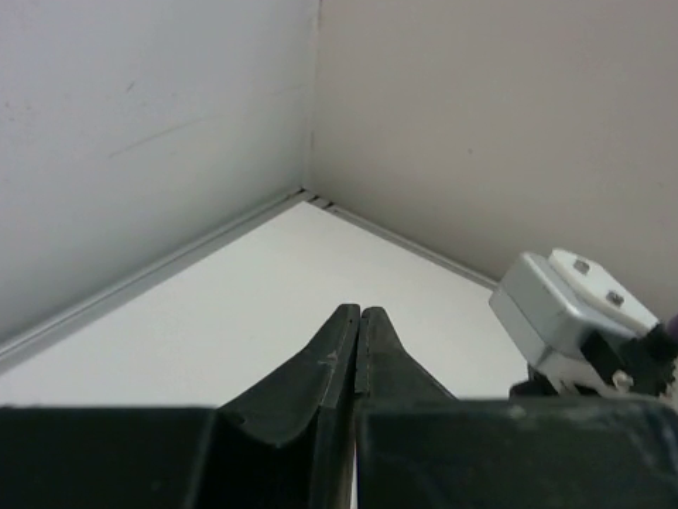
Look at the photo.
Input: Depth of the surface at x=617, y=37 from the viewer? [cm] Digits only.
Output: 62.0
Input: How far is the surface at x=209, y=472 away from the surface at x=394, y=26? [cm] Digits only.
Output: 80.8
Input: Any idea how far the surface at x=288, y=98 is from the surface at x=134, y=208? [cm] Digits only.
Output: 29.5
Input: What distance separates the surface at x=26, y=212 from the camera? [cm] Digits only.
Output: 57.7
